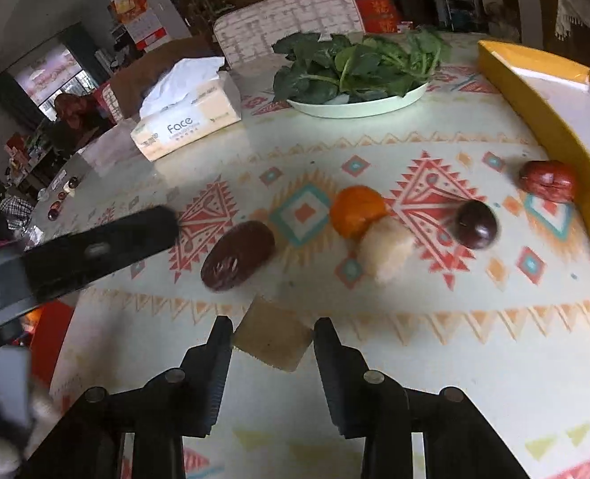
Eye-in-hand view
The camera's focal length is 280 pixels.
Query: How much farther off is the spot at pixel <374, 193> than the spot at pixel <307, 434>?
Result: 1.5 inches
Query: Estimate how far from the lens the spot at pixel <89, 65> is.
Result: 144.5 inches
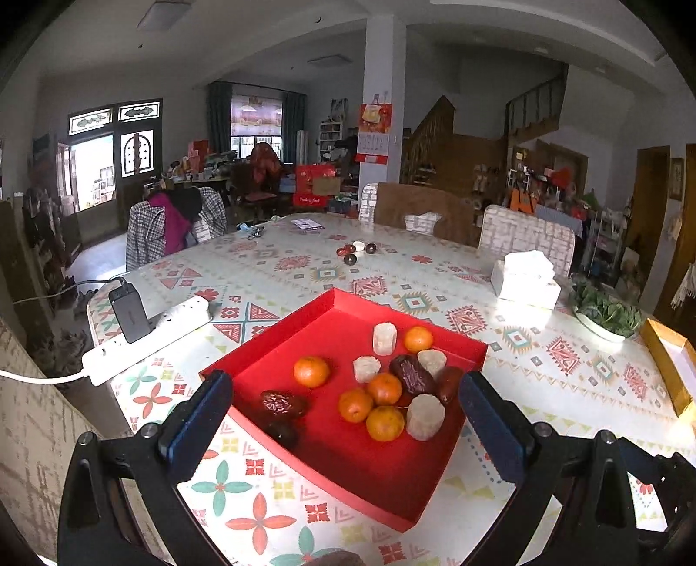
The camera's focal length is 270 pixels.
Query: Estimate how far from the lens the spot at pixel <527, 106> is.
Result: 112.5 inches
